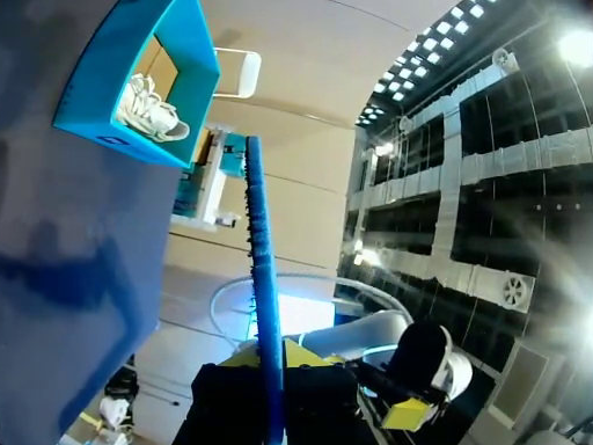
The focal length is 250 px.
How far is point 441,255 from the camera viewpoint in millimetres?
4151

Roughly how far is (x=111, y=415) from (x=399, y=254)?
5877 millimetres

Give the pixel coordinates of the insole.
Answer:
(261, 264)

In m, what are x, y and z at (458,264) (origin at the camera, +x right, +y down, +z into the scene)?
(2.970, 0.682, 3.724)

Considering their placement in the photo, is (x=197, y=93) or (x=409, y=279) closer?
(x=197, y=93)

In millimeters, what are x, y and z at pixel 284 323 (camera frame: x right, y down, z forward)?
(-84, 753, 1715)

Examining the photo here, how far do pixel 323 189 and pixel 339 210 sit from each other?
0.266m

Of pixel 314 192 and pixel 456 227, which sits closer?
pixel 314 192

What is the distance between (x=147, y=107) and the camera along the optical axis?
0.364 meters

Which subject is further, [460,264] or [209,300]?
[460,264]

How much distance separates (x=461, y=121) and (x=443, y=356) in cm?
539.1

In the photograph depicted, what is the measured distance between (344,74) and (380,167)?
4.819 m

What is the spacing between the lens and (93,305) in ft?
1.331

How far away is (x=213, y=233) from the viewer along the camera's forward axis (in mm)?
2137

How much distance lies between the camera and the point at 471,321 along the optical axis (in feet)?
10.719

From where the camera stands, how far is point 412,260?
4893 mm

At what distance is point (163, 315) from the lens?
1.901 meters

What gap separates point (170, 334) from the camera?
1.888m
